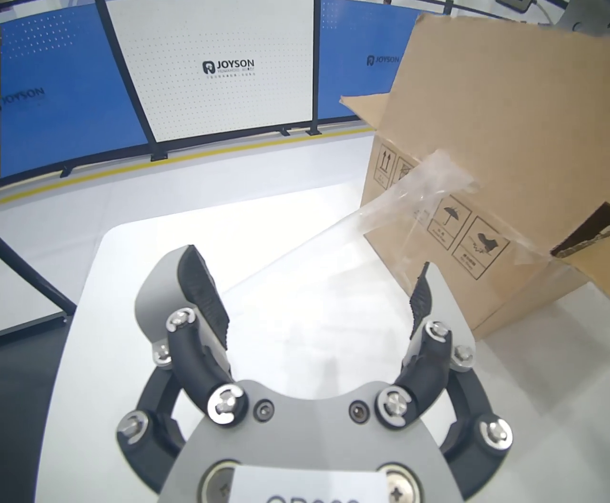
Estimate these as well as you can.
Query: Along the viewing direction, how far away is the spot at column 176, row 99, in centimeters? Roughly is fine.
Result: I'd estimate 173 centimeters.
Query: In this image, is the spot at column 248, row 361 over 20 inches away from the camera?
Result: No
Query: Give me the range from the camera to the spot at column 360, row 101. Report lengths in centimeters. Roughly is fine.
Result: The depth is 35 centimeters.
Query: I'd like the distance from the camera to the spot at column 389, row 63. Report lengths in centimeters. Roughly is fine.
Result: About 225 centimeters.
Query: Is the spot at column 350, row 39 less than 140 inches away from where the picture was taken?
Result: Yes
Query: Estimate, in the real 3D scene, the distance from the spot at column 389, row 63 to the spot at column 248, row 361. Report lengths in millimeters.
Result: approx 3010 millimeters
